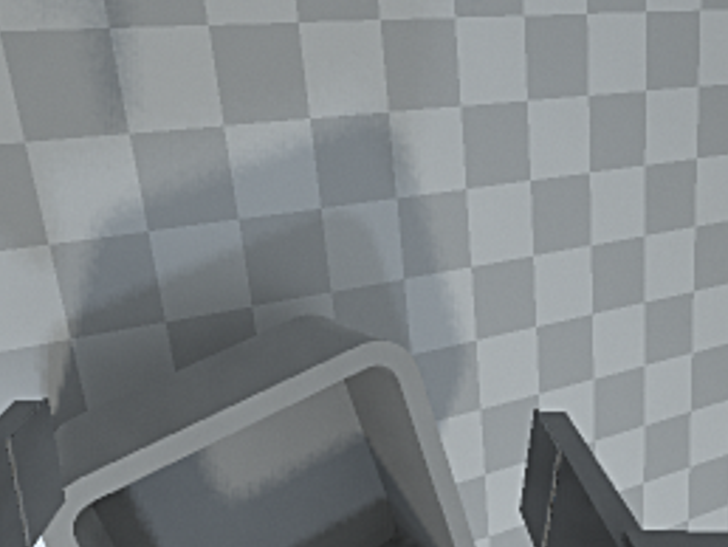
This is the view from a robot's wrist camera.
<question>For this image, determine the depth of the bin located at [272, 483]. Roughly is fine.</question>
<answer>Roughly 22 centimetres from the viewpoint.</answer>
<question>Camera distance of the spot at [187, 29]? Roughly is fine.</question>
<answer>The depth is 21 centimetres.</answer>
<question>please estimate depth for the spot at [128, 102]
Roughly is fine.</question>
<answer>That's 20 centimetres.</answer>
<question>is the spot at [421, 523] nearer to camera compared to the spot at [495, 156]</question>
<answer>yes</answer>
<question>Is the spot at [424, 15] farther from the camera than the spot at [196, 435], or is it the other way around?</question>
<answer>Farther: the spot at [424, 15]</answer>
